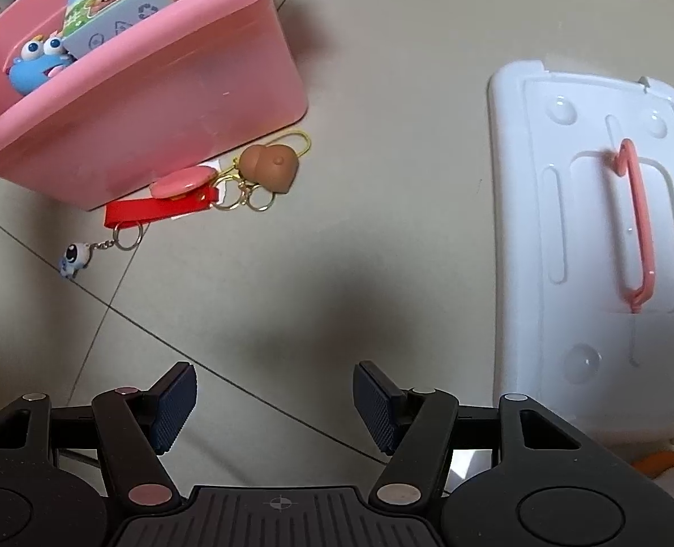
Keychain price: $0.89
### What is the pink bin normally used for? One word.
Storage

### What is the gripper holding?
The gripper is not holding anything.

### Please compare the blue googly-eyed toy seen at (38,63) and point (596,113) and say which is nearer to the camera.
The blue googly-eyed toy seen at (38,63)

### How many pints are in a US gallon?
8 pints

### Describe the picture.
An open black gripper is above a tiled floor with keychains lying beside a pink bin and a white-lidded container with a pink handle on the right.

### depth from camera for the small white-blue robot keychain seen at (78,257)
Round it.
Approximately 0.32 m

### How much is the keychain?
The keychain costs $0.89.

